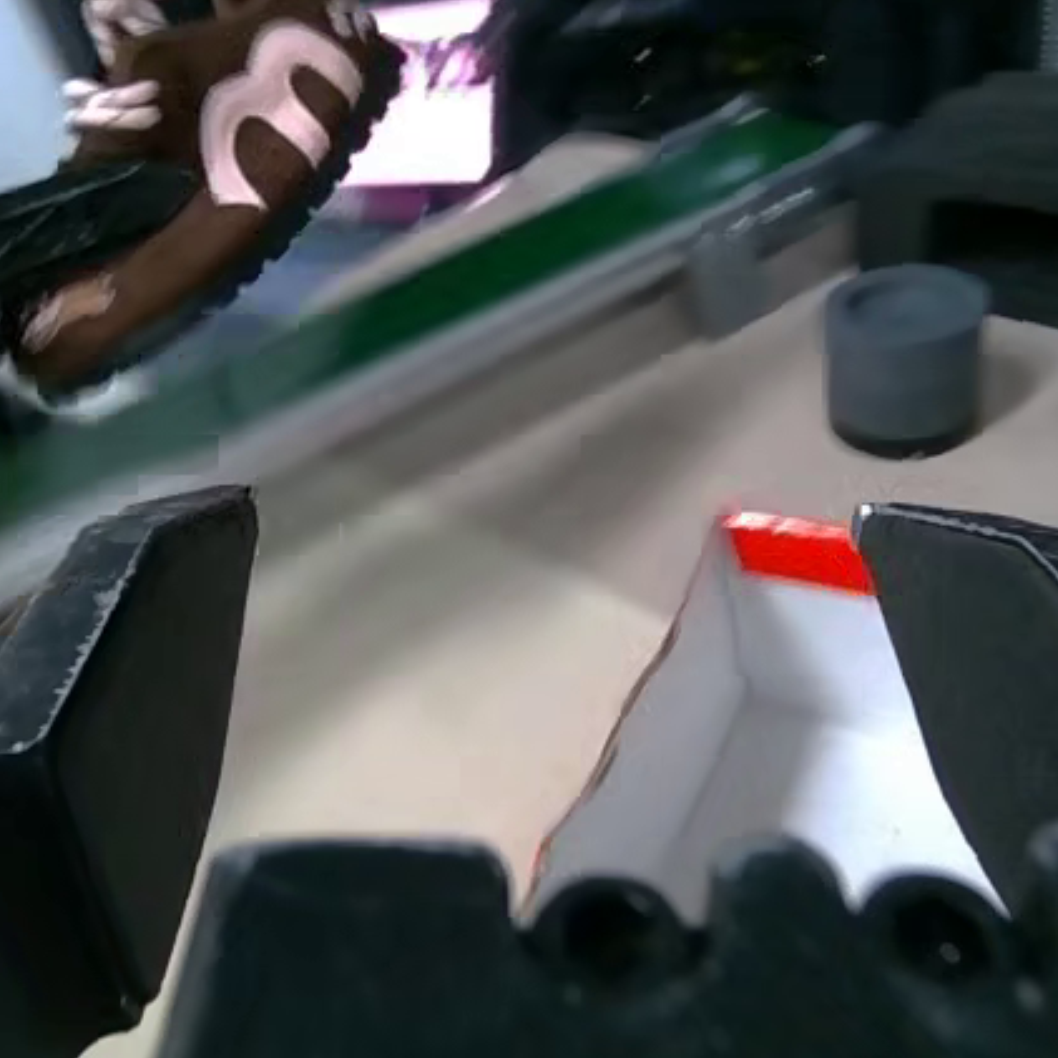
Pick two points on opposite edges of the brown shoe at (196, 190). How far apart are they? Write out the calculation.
Real size ~ 8.4 cm
Endpoints: (77, 91), (275, 257)
Size in the image = sqrt((275 - 77)**2 + (257 - 91)**2) = 258 px
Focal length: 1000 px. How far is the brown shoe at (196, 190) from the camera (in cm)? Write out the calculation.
Depth = focal length * real size / size in the image = 1000 * 8.4 / 258 = 32.6 cm
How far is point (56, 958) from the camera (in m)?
0.065
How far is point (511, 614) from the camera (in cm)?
41.7
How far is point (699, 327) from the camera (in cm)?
52.6
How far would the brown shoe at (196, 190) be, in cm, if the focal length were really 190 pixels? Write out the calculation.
Depth = focal length * real size / size in the image = 190 * 8.4 / 258 = 6.2 cm
